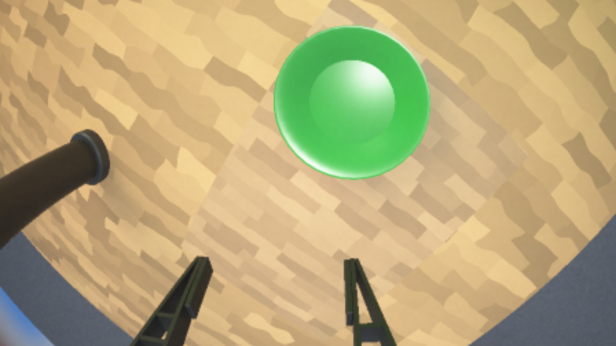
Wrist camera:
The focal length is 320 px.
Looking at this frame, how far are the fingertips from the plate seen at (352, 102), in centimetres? Roughly 24.4 centimetres.
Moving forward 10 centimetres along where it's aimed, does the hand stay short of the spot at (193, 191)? Yes.
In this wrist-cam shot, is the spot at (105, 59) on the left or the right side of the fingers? Left.
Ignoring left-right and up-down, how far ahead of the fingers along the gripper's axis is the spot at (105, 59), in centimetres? Roughly 30.9 centimetres.
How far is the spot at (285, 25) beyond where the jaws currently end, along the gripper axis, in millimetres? Roughly 267 millimetres.
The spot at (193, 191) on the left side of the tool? Yes.
